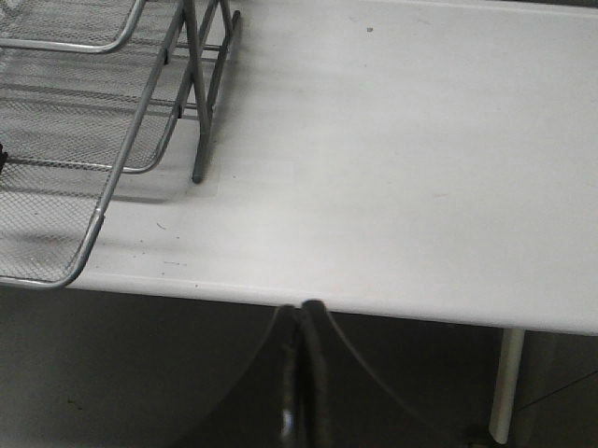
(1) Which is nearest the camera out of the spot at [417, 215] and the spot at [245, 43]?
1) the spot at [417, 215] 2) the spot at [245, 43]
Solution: 1
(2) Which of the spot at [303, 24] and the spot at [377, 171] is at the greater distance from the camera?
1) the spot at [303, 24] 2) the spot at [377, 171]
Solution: 1
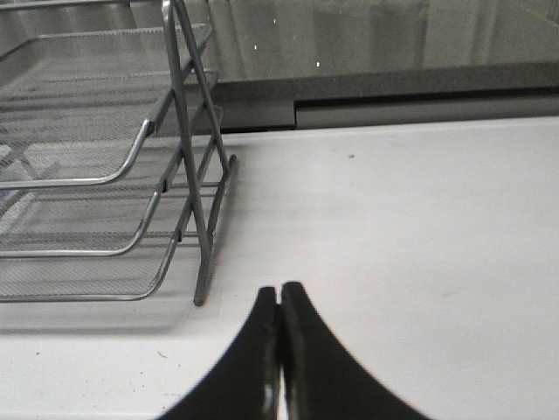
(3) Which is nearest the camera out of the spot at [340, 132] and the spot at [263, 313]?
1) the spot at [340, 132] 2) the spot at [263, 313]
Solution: 2
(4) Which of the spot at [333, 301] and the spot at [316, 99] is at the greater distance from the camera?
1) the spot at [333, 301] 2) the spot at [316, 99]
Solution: 2
